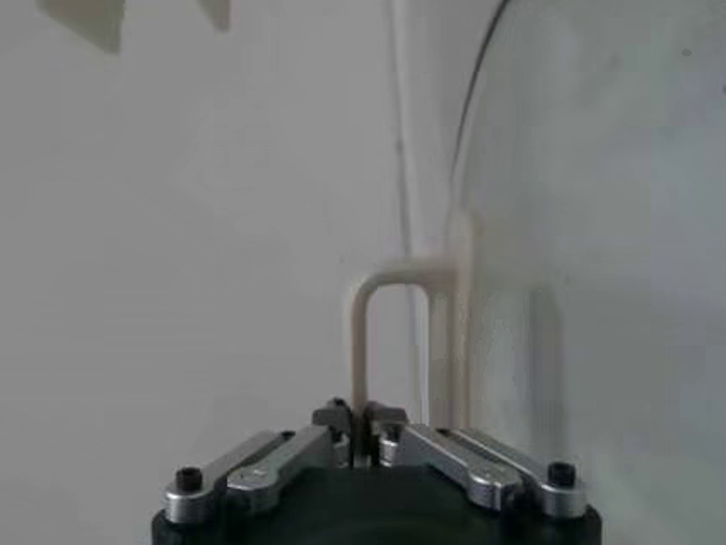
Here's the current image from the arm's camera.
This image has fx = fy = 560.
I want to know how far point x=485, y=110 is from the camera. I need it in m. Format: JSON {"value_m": 0.280}
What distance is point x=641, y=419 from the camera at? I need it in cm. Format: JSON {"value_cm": 16.9}
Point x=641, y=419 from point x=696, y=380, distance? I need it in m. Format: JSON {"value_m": 0.031}
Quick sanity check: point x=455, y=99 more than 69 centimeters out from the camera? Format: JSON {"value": false}
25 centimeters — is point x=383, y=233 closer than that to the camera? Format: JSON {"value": false}
